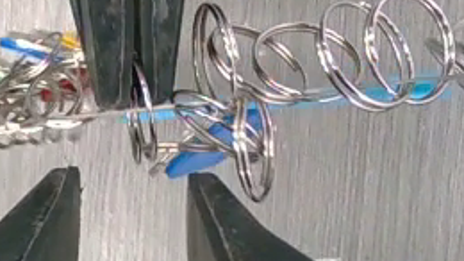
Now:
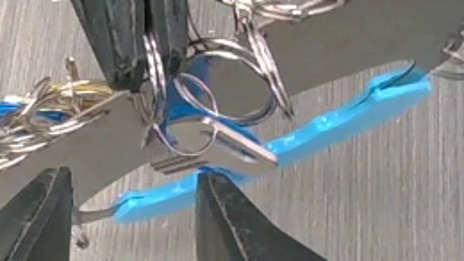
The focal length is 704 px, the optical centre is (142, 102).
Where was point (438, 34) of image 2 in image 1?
moved
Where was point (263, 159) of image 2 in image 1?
moved
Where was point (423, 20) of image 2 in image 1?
moved
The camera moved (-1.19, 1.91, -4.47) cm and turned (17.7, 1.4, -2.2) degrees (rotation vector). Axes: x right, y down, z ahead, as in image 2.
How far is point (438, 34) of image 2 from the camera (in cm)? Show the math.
Same point in image 1: it moved, so can't triangulate
Depth by eye: about 16.8 cm
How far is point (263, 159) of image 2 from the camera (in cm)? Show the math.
Same point in image 1: it moved, so can't triangulate
Depth by eye: about 16.7 cm
